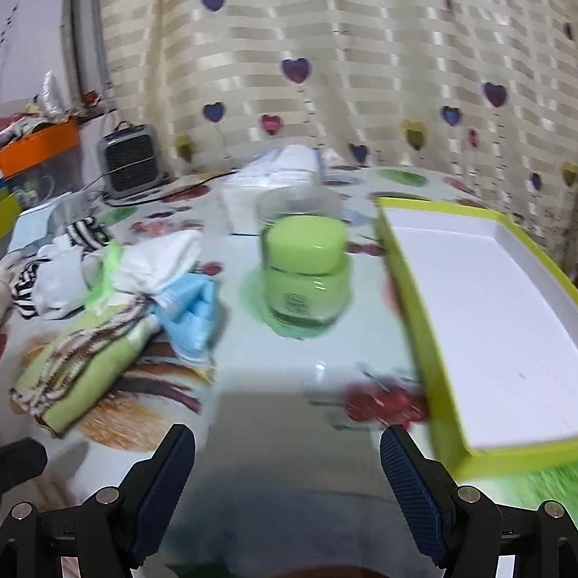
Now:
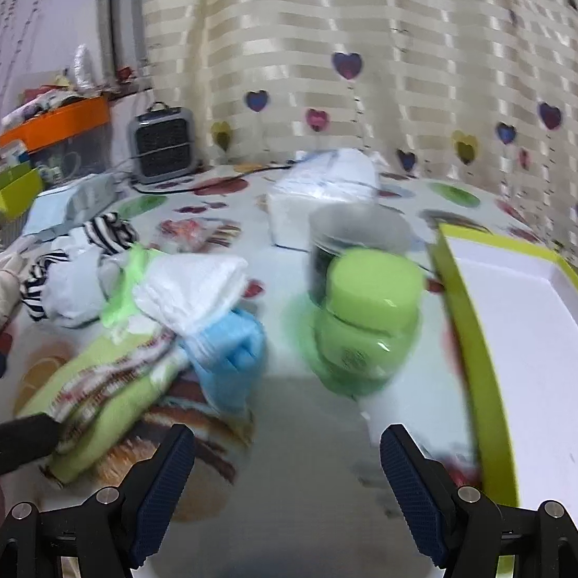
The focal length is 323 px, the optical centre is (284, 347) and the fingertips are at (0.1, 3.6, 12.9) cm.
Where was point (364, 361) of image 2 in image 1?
[304, 303]
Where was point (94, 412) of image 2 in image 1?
[82, 365]
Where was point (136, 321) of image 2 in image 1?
[114, 297]
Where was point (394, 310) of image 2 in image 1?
[323, 252]
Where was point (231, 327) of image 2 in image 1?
[188, 281]
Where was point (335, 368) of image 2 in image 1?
[282, 316]
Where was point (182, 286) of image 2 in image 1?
[149, 257]
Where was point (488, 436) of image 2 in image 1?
[426, 361]
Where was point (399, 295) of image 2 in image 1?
[326, 241]
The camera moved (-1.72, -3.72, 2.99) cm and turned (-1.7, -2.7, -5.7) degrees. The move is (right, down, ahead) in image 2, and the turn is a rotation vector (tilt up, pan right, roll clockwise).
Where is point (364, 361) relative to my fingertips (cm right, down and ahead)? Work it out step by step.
Match in image 1: (304, 303)
Lens distortion: small
With the camera's turn undone = (304, 303) rotated by (1.7, 2.7, 5.7) degrees = (324, 296)
Disparity in y = 296 - 361 = -65 px
Pixels from centre = 296 - 347 = -51 px
Depth = (focal length * move down - pixels from centre * move ahead) / disparity = (323 * (-3.72) - (-51) * 2.99) / (-65) = (-1201.56 - (-152.49)) / (-65) = -1049.07 / (-65) = 16.1 cm
Right of the camera = (x - centre x) * depth / focal length = (364 - 284) * 16.1 / 323 = 4.0 cm
Down from the camera = (y - centre y) * depth / focal length = (361 - 347) * 16.1 / 323 = 0.7 cm
Offset = (right, down, depth) - fingertips = (4.0, 0.7, 16.1) - (0.1, 3.6, 12.9) = (3.9, -2.9, 3.2) cm
Is that point where the fingertips would close? no
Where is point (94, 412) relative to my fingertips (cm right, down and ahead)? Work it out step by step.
Match in image 1: (82, 365)
Lens distortion: too large to triangulate
Depth ≈ 13.6 cm
Right of the camera ≈ -9.3 cm
Down from the camera ≈ 3.2 cm
Offset = (right, down, depth) - fingertips = (-9.3, 3.2, 13.6) - (0.1, 3.6, 12.9) = (-9.4, -0.4, 0.7) cm
Is that point where the fingertips would close? no
